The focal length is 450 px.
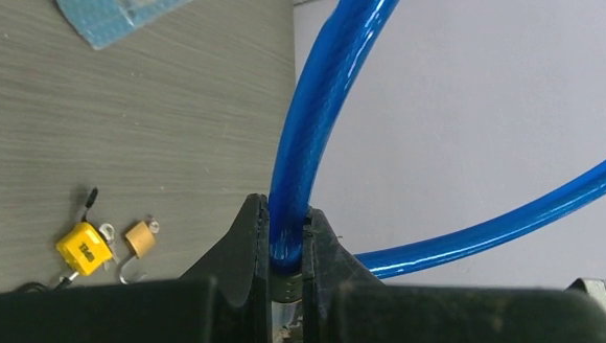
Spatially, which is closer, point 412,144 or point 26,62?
point 26,62

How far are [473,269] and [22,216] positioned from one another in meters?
0.699

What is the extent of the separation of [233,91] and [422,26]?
1.299ft

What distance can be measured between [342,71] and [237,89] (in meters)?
0.689

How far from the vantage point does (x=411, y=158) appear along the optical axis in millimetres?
869

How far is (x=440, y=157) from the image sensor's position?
2.768ft

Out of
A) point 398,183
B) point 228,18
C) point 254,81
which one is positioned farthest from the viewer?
point 398,183

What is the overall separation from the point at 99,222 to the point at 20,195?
9.6 cm

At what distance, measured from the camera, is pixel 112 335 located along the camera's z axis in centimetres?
4.0

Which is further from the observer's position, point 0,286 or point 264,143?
point 264,143

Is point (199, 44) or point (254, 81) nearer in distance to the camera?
point (199, 44)

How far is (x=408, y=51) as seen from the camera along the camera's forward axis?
0.883 meters

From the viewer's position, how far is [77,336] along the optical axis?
4.0 cm

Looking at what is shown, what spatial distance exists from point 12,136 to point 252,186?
407 millimetres

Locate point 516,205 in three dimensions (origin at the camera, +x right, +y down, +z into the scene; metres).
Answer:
(0.371, 0.059, 0.782)

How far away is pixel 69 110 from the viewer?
49.7 centimetres

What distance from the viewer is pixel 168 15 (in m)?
0.643

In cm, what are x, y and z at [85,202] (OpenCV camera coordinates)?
(-24.5, 3.5, 50.6)

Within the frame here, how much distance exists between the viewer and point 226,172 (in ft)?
2.397

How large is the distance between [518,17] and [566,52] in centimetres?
10.4

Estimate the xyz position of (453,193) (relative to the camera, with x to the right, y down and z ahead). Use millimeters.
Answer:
(277, 41, 828)

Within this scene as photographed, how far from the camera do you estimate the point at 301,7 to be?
3.276 feet

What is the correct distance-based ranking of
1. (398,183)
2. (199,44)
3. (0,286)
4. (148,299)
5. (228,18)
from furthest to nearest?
1. (398,183)
2. (228,18)
3. (199,44)
4. (0,286)
5. (148,299)
